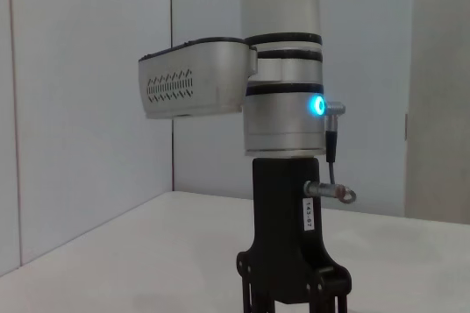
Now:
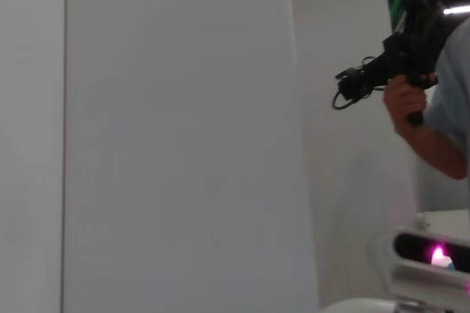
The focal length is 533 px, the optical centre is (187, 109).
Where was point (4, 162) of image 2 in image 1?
out of view
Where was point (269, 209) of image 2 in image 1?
out of view
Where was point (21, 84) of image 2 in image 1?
out of view
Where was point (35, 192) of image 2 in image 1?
out of view
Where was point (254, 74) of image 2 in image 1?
out of view
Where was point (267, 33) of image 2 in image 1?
out of view
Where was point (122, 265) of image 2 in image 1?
[222, 20]
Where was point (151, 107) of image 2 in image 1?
out of view
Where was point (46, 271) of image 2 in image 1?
[156, 19]
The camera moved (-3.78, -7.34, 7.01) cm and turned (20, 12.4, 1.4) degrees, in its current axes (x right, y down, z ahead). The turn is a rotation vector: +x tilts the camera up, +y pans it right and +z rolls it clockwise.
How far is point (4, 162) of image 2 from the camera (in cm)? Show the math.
Same point in image 1: out of view, so can't triangulate
Depth ~ 69.7 cm
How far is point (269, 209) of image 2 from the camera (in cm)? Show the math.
Same point in image 1: out of view, so can't triangulate
Depth ~ 84.5 cm
